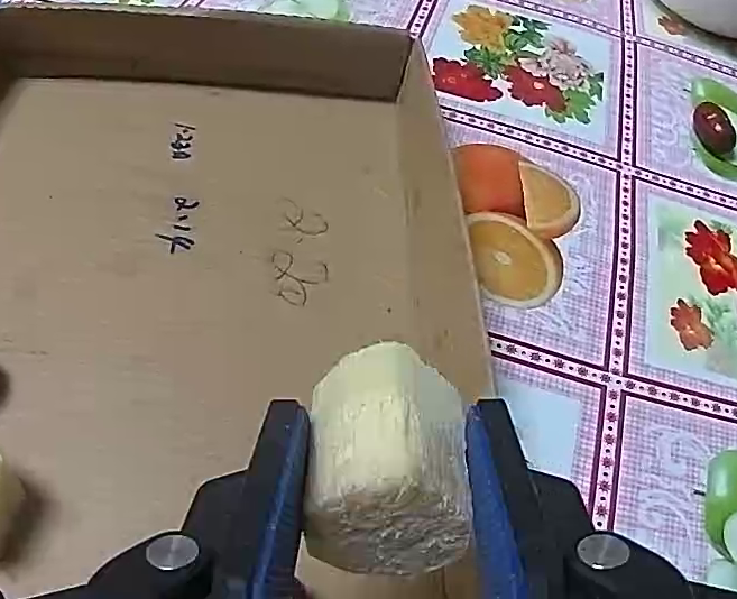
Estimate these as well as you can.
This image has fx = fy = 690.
Q: At what distance from the camera does the surface at (56, 180) appear?
A: 0.260 m.
Q: Which one is farther, camera-wise: the surface at (705, 251) or the surface at (436, 334)?
A: The surface at (705, 251).
Q: Depth of the surface at (265, 29) from the viewer?
A: 0.290 m.
Q: Which one is closer to the lens, the surface at (475, 98) or the surface at (652, 314), in this image?
A: The surface at (652, 314).
Q: How far does the camera sit from the surface at (406, 81)?
A: 0.302 m.
